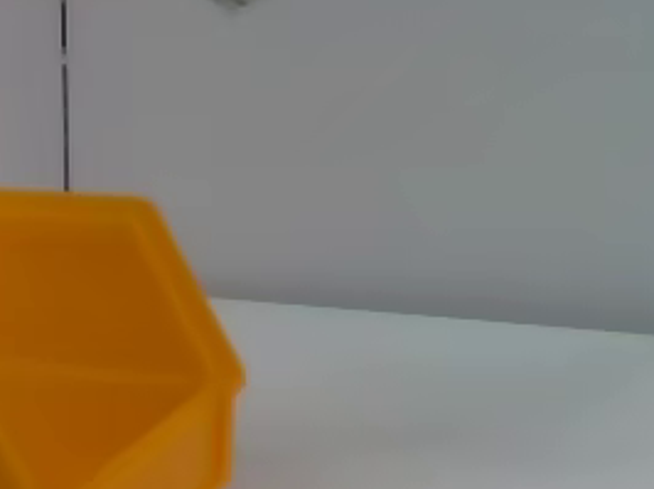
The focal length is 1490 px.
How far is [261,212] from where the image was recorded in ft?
2.851

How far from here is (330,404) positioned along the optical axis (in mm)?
680

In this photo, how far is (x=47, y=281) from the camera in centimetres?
52.6

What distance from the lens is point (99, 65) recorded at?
0.885 meters

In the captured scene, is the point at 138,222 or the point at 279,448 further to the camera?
the point at 279,448

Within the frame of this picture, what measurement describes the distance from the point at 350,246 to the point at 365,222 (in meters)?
0.017

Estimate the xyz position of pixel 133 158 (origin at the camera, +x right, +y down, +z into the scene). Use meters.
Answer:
(-0.113, -0.051, 0.888)

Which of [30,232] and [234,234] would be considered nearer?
[30,232]

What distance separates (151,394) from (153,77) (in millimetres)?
390

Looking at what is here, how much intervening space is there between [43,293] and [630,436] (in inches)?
10.11

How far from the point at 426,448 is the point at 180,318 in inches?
5.99

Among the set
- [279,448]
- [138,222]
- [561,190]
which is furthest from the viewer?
[561,190]

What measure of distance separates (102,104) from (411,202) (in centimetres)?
19.5

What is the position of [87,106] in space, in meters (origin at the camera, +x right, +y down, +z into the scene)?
(-0.141, -0.082, 0.893)

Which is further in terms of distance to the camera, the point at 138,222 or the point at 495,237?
the point at 495,237

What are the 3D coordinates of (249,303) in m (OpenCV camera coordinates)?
(-0.044, 0.033, 0.861)

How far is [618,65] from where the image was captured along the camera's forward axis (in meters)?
0.792

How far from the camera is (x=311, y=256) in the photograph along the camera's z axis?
86.5cm

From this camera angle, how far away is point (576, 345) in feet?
2.508

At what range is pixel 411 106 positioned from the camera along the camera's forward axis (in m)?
0.831

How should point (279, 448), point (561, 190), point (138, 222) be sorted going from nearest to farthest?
1. point (138, 222)
2. point (279, 448)
3. point (561, 190)

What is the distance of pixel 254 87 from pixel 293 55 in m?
0.030

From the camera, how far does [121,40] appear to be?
0.877m
